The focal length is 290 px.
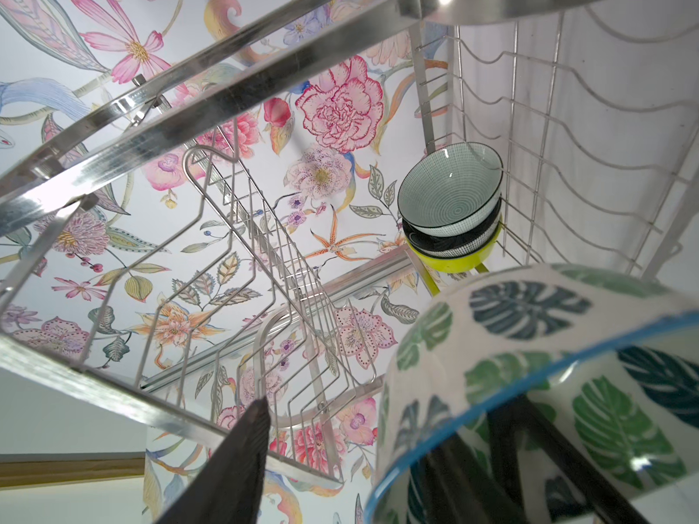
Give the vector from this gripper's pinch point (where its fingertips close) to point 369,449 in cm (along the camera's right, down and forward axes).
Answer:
(4.6, 33.2, 55.5)

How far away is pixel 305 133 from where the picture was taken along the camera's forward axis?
0.46 metres

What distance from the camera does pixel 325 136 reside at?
47.6 cm

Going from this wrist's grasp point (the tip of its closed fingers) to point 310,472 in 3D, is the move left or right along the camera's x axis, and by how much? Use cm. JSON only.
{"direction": "left", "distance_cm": 2.6}

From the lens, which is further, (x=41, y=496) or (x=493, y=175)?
(x=41, y=496)

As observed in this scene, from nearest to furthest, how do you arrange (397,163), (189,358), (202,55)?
1. (202,55)
2. (397,163)
3. (189,358)

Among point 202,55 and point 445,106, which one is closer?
point 202,55

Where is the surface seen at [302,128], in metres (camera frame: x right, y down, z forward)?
(-0.076, -0.199, 0.453)

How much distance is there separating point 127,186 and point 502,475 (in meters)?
0.53

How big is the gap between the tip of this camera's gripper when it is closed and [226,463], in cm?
3.7

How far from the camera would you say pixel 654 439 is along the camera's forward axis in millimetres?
114

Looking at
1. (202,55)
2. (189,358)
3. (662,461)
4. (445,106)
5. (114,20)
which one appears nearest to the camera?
(662,461)

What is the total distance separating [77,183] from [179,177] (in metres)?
0.36

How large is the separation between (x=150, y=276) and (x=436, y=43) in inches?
24.89

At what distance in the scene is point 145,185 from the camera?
432 mm

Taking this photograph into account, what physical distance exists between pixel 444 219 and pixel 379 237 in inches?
16.25

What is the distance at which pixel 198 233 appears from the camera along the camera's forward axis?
534 millimetres

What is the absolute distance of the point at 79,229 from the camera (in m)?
0.45

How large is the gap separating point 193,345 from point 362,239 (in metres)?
0.53

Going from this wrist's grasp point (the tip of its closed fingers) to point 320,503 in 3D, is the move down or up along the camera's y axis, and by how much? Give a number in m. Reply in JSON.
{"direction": "down", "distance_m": 0.424}

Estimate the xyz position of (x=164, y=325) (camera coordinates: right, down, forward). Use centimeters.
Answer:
(-44.6, 14.0, 69.3)

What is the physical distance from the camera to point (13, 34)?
0.27 metres

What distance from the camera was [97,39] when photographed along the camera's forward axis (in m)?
0.30

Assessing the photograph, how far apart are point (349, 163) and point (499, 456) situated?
0.48 m

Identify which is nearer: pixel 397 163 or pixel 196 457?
pixel 397 163

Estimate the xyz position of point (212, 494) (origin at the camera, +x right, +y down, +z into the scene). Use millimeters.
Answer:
(-28, 44, 61)

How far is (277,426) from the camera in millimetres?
345
